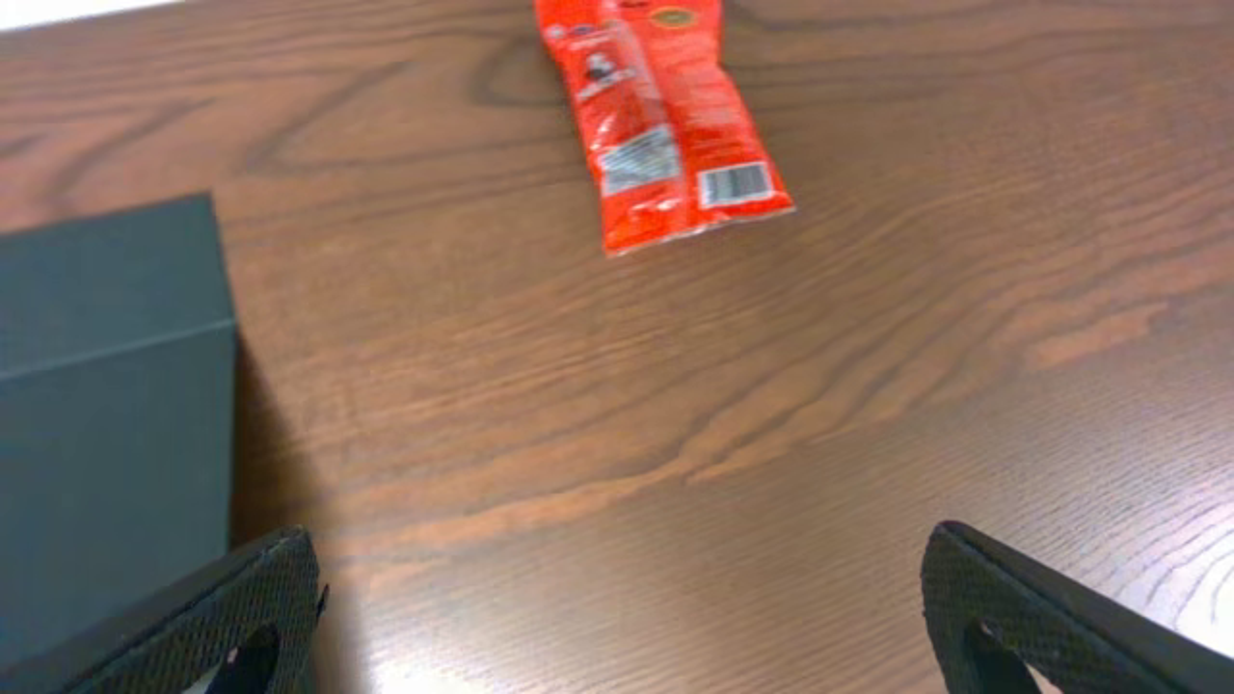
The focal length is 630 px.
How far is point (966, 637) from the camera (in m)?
0.084
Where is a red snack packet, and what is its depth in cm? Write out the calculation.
Position in the image: (683, 170)
Opposite edges: (580, 130), (733, 85)
Size in pixels = √((733 - 580)² + (130 - 85)²) = 159 px
Physical size ≈ 9.4 cm
Depth = focal length · physical size / size in pixels = 630 · 9.4 / 159 = 37.2 cm
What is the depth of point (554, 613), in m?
0.341
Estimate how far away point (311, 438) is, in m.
0.338
